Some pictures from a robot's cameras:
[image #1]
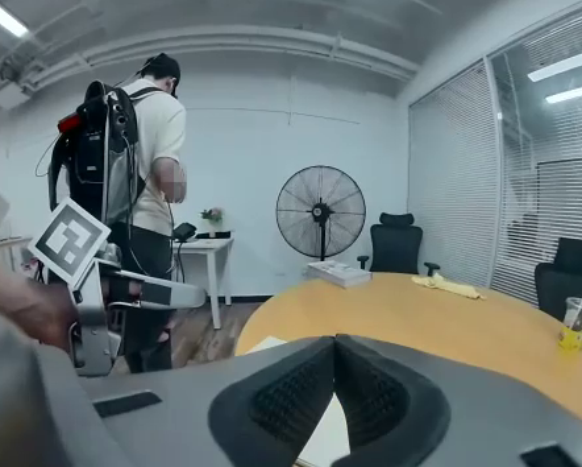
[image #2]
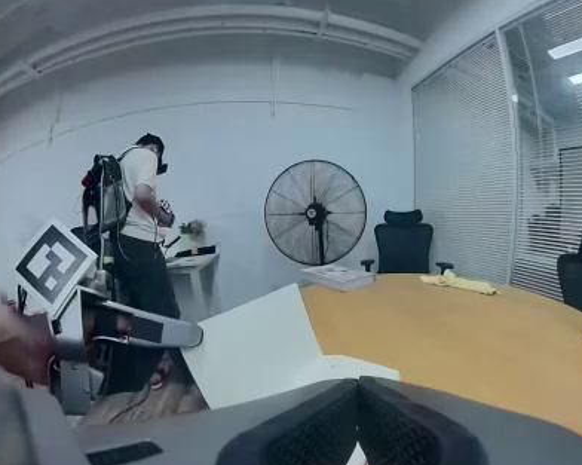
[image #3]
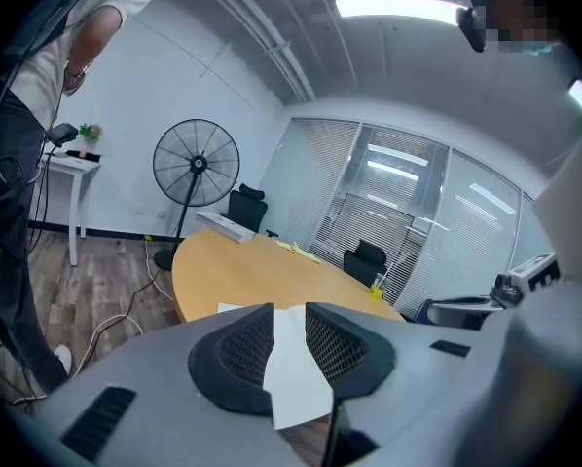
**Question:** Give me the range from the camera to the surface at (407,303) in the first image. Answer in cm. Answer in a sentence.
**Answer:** The surface at (407,303) in the first image lies at roughly 56 centimetres from the camera.

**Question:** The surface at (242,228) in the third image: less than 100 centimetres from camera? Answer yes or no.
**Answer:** Yes.

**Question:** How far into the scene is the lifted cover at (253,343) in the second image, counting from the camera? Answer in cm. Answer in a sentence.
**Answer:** Along the camera's viewing axis, the lifted cover at (253,343) in the second image is 24 centimetres out.

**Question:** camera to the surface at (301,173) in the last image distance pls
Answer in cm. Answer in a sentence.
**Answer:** The scene depth at the surface at (301,173) in the last image is 180 centimetres.

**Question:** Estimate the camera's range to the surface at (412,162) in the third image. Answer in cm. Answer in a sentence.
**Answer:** Measured from the camera, the surface at (412,162) in the third image is 122 centimetres away.

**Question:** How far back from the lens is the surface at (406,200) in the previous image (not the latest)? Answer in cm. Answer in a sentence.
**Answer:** The surface at (406,200) in the previous image (not the latest) lies at roughly 201 centimetres from the camera.

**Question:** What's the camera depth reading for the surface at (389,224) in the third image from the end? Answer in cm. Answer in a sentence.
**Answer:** The scene depth at the surface at (389,224) in the third image from the end is 179 centimetres.

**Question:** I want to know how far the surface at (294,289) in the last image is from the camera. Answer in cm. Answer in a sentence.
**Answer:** The distance from the camera to the surface at (294,289) in the last image is 44 centimetres.

